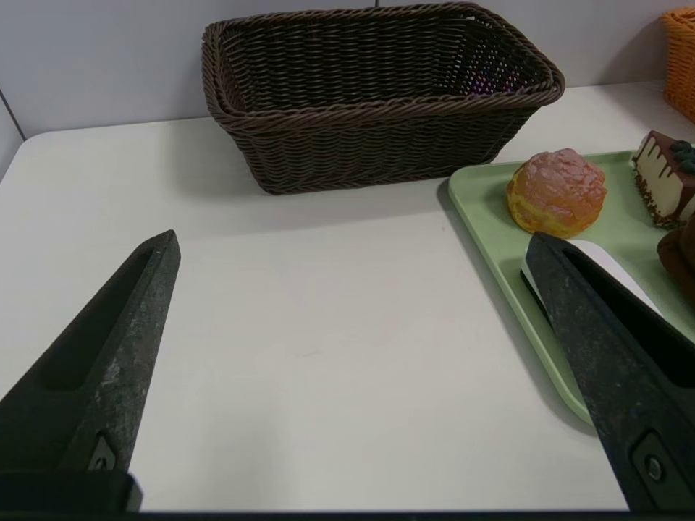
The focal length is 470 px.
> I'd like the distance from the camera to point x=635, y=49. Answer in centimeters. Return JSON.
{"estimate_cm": 58.3}
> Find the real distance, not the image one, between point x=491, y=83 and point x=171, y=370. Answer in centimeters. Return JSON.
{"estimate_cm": 40.2}
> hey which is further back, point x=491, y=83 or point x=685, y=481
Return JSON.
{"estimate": "point x=491, y=83"}
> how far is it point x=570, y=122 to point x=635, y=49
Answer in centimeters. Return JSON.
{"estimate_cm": 14.4}
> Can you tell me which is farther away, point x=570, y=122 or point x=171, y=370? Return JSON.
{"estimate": "point x=570, y=122"}
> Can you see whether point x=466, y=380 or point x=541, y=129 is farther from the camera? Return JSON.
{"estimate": "point x=541, y=129"}
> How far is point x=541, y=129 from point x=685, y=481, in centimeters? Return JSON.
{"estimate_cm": 51.6}
